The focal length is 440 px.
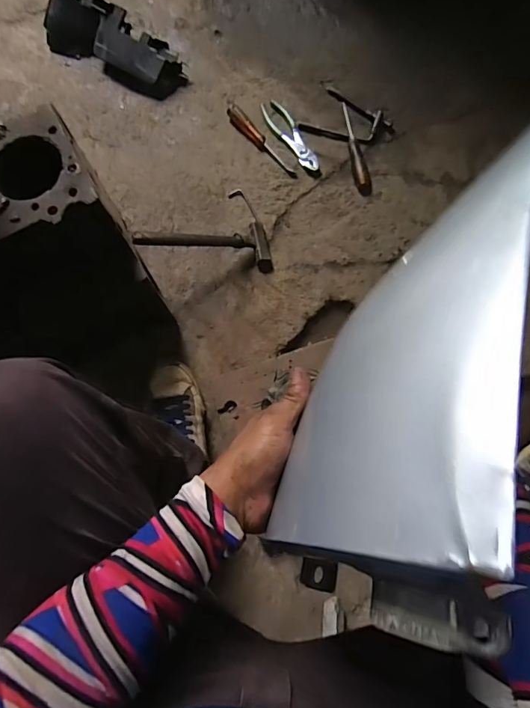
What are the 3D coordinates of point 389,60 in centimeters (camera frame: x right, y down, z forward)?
(28.3, -66.6, 98.6)

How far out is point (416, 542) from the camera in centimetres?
21.0

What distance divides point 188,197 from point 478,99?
66.3 centimetres

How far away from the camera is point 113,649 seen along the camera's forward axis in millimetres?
278

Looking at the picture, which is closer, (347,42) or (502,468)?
(502,468)

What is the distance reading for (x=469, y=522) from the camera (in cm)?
19.6

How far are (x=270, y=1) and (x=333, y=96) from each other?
0.325 m

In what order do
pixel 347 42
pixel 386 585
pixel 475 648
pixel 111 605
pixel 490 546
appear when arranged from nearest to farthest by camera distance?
1. pixel 490 546
2. pixel 475 648
3. pixel 386 585
4. pixel 111 605
5. pixel 347 42

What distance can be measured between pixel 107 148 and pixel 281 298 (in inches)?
19.67

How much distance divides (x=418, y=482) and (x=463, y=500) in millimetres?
27

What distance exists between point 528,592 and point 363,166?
825 millimetres

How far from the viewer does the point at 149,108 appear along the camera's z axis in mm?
955

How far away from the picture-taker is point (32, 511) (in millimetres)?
301

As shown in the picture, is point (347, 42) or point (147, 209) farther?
point (347, 42)

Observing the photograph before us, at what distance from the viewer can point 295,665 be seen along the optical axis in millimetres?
389

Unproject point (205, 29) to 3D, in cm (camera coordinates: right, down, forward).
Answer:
(-14.2, -76.6, 101.6)

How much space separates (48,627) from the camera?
0.279 m

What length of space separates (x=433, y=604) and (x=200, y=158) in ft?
2.954

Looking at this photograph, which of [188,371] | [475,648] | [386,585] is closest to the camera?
[475,648]

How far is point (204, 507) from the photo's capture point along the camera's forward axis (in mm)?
326

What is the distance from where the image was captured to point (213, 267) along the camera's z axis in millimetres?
850

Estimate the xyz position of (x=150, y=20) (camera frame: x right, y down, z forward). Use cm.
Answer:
(-27.2, -79.0, 101.9)

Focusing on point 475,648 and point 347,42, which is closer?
point 475,648
